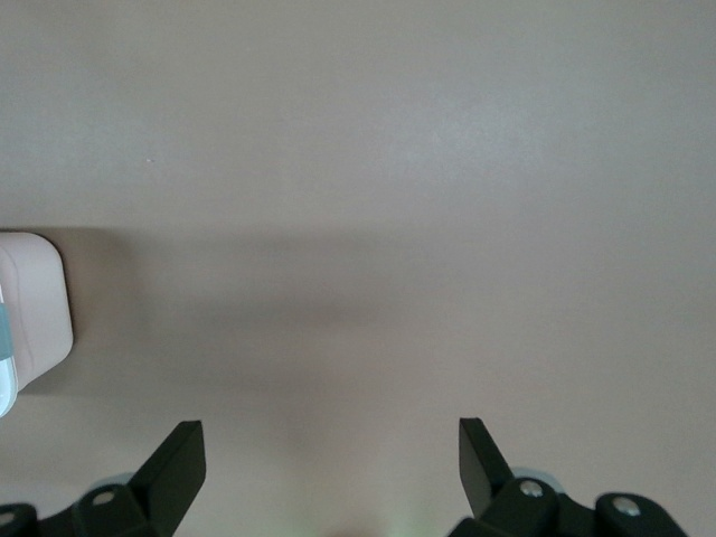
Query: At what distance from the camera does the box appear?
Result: Approx. 21.3 inches
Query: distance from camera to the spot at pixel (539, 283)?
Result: Approx. 22.3 inches
